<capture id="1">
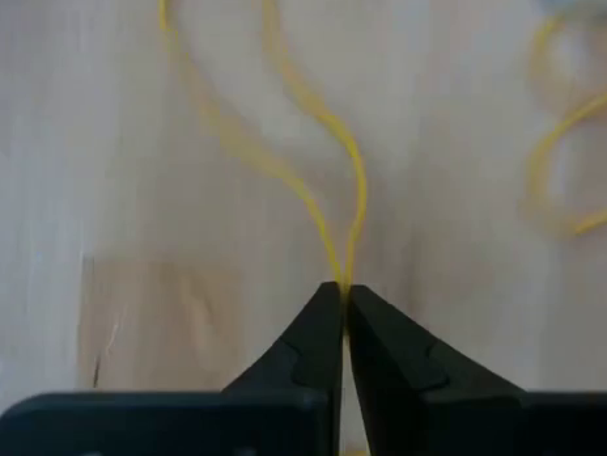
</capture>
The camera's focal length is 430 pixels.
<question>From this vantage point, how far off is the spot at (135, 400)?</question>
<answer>about 3.5 centimetres</answer>
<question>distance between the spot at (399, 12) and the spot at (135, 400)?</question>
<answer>about 11.4 centimetres</answer>
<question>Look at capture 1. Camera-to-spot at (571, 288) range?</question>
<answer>about 12.4 centimetres</answer>
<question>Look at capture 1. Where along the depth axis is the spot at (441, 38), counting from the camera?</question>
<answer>about 11.5 centimetres</answer>
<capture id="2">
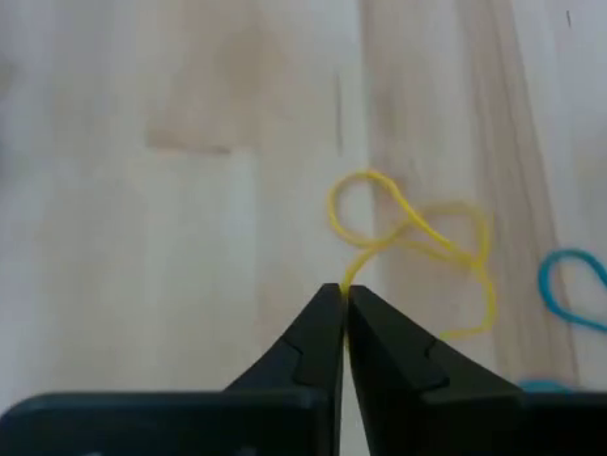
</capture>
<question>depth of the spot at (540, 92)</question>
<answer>about 18.3 centimetres</answer>
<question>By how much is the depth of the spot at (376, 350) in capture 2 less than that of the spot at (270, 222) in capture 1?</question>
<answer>3.9 centimetres</answer>
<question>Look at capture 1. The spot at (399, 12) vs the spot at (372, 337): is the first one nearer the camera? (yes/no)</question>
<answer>no</answer>
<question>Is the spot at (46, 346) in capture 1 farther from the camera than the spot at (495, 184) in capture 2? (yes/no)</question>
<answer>no</answer>
